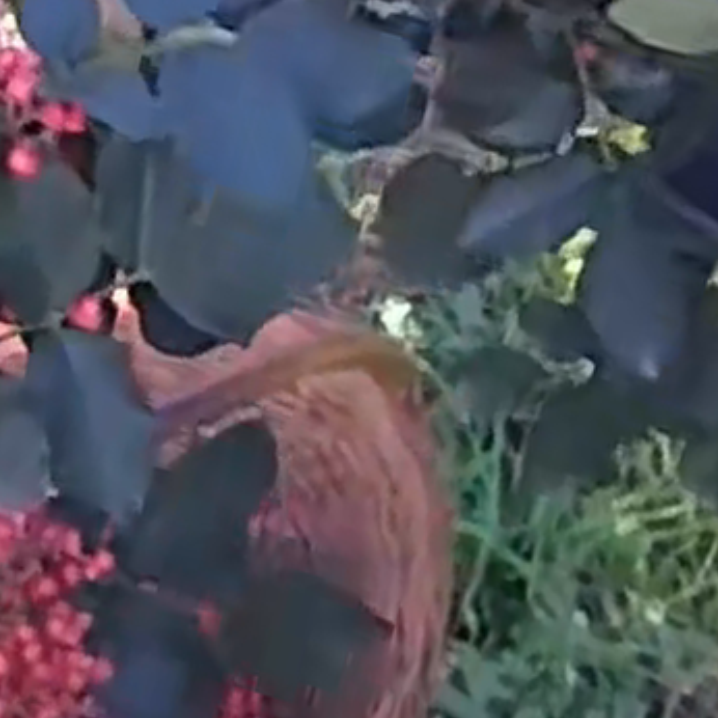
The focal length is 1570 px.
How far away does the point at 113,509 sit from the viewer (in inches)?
13.86

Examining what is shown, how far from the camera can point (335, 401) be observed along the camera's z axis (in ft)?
3.51

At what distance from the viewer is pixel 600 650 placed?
5.240 ft

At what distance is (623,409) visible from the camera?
522 mm

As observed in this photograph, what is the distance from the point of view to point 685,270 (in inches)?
14.72

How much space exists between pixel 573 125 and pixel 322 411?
2.309 ft

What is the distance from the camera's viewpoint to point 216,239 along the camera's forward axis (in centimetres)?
34.9

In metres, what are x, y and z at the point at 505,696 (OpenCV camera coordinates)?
(0.143, 0.332, 1.577)

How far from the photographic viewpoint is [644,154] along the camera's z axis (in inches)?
14.55

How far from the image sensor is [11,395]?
0.34m

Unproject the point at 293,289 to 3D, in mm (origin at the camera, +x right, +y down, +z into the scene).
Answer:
(-15, -16, 363)

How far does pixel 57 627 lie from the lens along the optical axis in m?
0.34

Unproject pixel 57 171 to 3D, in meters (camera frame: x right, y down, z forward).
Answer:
(-0.062, -0.038, 0.317)
